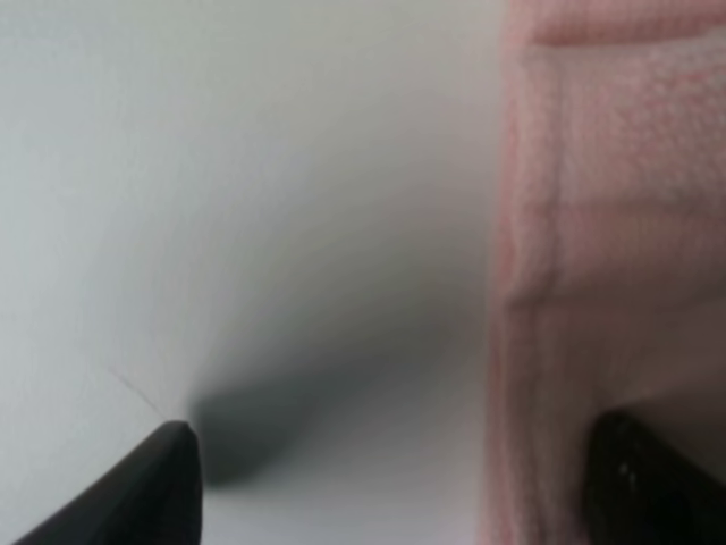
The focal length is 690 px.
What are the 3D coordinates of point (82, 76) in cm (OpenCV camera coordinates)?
(-4.5, -3.1, 11.3)

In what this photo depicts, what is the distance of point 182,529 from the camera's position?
11.1 centimetres

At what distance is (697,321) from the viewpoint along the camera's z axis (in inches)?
4.86

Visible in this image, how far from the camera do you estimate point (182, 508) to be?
0.111 metres

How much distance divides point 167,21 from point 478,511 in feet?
0.342

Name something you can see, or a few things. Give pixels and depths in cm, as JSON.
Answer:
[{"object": "pink towel", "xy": [613, 227], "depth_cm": 11.8}]

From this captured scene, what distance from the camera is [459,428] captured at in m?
0.130

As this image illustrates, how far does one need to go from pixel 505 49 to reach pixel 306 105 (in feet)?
0.108

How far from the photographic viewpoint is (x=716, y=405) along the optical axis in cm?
12.7

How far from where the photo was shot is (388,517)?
136mm

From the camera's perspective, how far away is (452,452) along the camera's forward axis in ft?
0.432

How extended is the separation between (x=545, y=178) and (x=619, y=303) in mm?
27

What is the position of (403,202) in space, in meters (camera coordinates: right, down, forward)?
(0.007, -0.011, 0.116)

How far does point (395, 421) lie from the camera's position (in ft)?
0.428

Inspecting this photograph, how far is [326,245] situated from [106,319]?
0.043 meters
